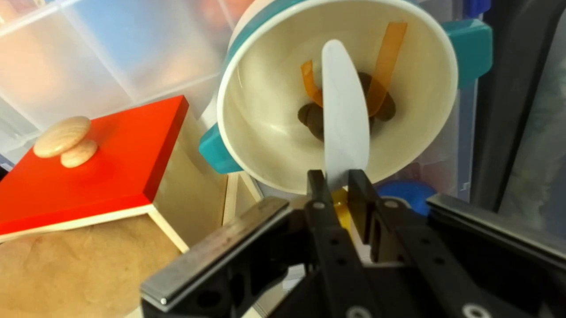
The segment joining the knife @ (x=346, y=123) and the dish @ (x=261, y=143) has a length of 3.1 inches.
Weighing the knife @ (x=346, y=123) against the dish @ (x=261, y=143) for camera distance, the nearer is the knife.
The distance from the camera to the point at (x=377, y=131) is 8.7 inches.
Seen from the camera, the point at (x=178, y=178) lies at a depth of 7.5 inches.
The depth of the point at (x=495, y=53) is 10.7 inches.
